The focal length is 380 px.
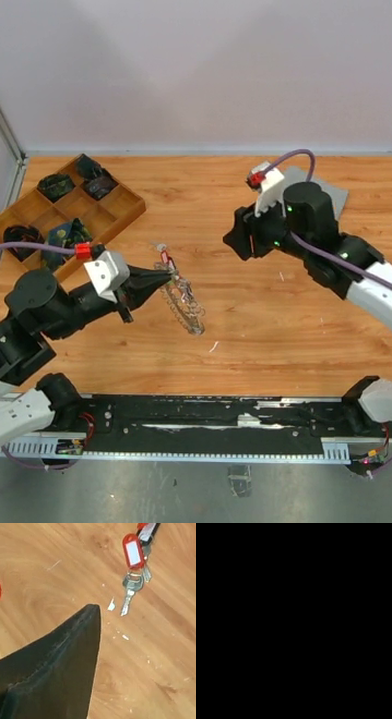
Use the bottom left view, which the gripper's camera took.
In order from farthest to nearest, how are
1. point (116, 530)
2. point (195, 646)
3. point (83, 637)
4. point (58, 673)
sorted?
point (116, 530)
point (195, 646)
point (83, 637)
point (58, 673)

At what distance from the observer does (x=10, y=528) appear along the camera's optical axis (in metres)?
0.516

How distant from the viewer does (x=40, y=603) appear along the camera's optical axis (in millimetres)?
479

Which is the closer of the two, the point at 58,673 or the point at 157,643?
the point at 58,673

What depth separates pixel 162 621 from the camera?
430mm

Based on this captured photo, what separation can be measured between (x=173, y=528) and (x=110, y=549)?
83 millimetres

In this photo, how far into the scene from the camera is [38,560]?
49.3 centimetres

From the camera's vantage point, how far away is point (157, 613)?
43.3cm

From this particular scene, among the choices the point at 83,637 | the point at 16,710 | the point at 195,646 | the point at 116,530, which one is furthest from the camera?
the point at 116,530

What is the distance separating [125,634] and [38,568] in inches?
5.63

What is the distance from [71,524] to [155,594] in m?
0.148

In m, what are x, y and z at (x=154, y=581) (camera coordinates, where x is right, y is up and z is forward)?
(0.066, 0.047, 0.443)

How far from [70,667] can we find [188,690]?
32.3 centimetres

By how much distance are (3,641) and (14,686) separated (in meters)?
0.416

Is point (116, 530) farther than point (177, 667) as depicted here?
Yes

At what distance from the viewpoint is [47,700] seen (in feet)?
0.295

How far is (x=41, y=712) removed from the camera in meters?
0.087

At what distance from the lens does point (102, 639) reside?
446 mm

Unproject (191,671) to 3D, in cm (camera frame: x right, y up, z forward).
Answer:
(10.2, -5.5, 40.9)

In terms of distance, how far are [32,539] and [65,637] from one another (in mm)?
413

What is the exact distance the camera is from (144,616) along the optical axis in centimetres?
43.7

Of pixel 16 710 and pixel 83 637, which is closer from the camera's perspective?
pixel 16 710

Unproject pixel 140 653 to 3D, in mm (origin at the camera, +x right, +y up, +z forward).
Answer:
(48, -36, 429)
